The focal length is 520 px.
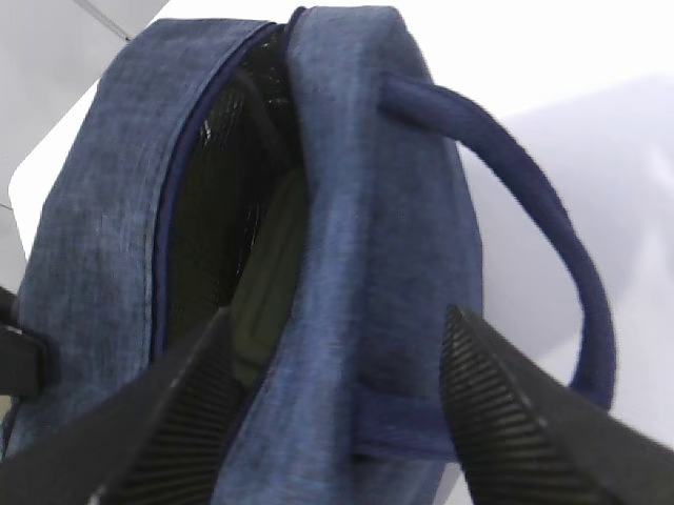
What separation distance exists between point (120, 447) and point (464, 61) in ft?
1.204

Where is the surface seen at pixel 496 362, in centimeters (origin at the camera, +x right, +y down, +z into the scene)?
(2.8, 2.3, 9.1)

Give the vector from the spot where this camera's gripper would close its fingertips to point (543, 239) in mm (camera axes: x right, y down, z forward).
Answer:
(121, -22, 183)

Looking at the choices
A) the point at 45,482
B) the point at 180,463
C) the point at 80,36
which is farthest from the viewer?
the point at 80,36

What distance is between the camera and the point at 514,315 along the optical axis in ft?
0.972

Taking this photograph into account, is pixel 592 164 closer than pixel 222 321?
No

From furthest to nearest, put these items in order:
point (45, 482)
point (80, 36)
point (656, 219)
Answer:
point (80, 36) > point (656, 219) > point (45, 482)

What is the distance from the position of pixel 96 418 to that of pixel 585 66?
0.346m

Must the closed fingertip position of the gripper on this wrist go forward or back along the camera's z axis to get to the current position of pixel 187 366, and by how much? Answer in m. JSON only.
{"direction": "back", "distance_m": 0.031}

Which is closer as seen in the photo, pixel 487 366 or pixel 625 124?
pixel 487 366

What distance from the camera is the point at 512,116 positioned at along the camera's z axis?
34.4 centimetres

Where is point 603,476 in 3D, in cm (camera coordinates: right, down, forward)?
(3.1, 2.8, 6.0)

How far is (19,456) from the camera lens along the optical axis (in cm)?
6.5

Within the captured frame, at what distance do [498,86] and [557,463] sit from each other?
331 mm

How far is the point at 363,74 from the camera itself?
161 millimetres

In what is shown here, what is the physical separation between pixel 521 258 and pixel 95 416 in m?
0.271

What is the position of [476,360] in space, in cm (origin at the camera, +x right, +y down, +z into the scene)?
(2.5, 2.3, 9.6)

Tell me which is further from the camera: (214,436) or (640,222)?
(640,222)

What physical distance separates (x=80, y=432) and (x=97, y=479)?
0.014 metres

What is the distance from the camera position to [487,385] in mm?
90

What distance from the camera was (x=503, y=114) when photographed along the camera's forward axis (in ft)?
1.140

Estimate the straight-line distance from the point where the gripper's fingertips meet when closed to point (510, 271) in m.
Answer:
0.211

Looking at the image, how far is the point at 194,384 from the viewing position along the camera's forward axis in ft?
0.302

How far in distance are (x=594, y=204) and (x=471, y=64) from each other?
14.0cm

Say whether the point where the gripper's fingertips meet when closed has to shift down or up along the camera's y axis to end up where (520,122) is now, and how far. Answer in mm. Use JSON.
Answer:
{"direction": "up", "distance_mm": 98}

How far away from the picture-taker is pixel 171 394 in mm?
82

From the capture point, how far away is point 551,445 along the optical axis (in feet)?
0.224
